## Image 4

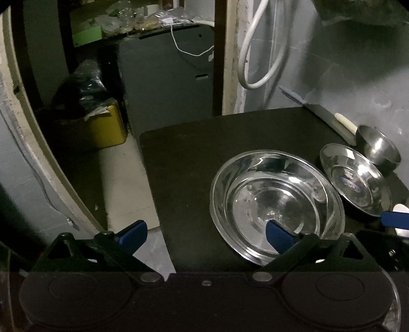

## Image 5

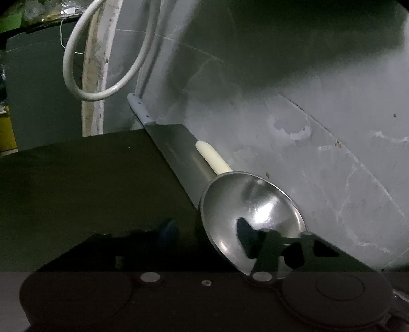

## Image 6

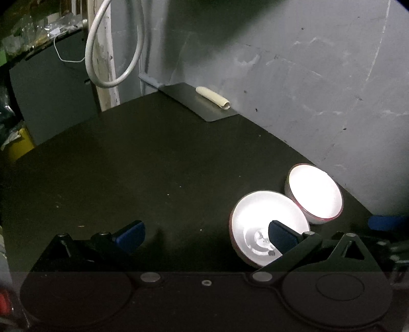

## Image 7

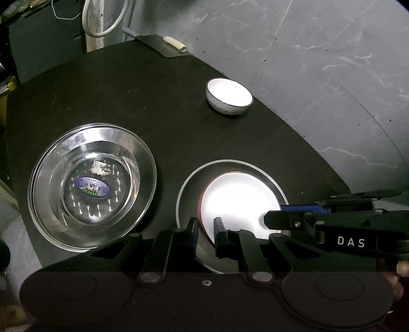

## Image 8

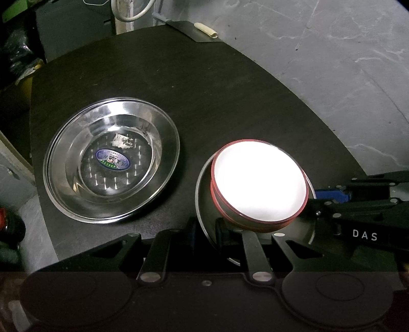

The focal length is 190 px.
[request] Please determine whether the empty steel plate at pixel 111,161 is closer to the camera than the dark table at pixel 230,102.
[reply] Yes.
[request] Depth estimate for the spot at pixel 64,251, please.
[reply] 15.5 centimetres.
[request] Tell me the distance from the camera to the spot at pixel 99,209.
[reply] 16.6 centimetres.
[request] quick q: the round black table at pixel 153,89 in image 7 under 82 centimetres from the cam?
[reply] Yes.
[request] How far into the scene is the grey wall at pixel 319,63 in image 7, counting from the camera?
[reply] 25.9 centimetres.
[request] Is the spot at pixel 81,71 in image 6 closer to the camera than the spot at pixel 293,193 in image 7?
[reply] No.
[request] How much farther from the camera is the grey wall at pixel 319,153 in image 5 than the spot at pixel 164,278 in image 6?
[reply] 12.0 centimetres.
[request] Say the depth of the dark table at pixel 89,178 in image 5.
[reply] 19.6 centimetres.
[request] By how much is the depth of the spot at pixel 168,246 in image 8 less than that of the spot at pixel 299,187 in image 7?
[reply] 21.4 centimetres.
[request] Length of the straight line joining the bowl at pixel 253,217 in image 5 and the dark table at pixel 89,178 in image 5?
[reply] 19.5 centimetres.
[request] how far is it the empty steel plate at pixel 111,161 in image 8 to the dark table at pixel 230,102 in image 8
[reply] 20.5 centimetres.
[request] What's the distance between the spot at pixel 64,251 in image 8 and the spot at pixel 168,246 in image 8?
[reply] 16.9 centimetres.
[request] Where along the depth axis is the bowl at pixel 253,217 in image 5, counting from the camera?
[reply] 20.1 centimetres.
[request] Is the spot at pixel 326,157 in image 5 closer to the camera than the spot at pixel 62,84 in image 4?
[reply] Yes.
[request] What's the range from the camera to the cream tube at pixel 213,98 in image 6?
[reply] 38.0 centimetres.
